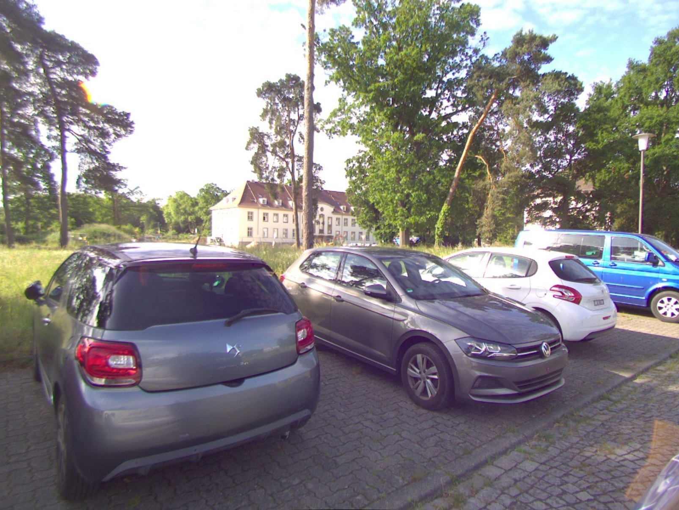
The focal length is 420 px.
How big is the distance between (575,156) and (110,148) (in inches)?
1961

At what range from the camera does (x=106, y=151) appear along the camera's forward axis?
4221 centimetres

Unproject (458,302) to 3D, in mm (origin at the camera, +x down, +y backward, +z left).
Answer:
(461, -4253, -1203)

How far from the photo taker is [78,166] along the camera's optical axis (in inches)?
1618

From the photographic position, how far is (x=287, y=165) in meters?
51.9

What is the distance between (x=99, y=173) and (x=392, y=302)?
43386 millimetres

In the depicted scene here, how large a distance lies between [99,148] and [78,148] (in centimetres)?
184

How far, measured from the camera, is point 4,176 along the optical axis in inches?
1728

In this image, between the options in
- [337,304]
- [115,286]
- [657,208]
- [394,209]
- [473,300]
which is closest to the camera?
[115,286]

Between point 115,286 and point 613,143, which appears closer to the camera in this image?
point 115,286

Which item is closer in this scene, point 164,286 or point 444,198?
point 164,286

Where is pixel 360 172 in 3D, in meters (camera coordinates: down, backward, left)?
(-13.41, -71.35, -3.66)

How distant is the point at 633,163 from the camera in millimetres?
51339

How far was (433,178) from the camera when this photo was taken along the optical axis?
4353cm

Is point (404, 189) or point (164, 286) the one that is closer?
point (164, 286)

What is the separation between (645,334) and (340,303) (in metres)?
6.11

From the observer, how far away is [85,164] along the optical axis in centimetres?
4173

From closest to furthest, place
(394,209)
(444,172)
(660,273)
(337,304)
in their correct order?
(337,304) → (660,273) → (444,172) → (394,209)

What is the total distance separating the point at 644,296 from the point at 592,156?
137 ft

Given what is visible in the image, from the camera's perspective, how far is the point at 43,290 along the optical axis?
3.77m

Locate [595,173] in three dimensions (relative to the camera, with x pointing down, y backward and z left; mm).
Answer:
(-9502, -50241, -30958)

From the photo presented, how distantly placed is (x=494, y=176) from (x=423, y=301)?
121ft

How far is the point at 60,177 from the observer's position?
126ft
